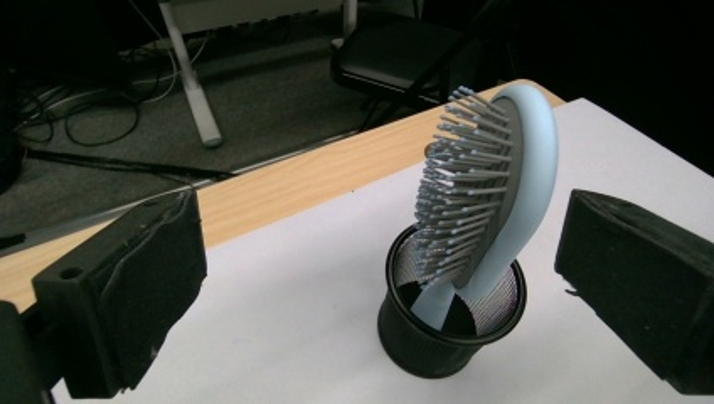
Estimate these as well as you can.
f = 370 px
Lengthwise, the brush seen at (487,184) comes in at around 0.105 m.
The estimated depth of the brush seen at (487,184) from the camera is 0.145 m.
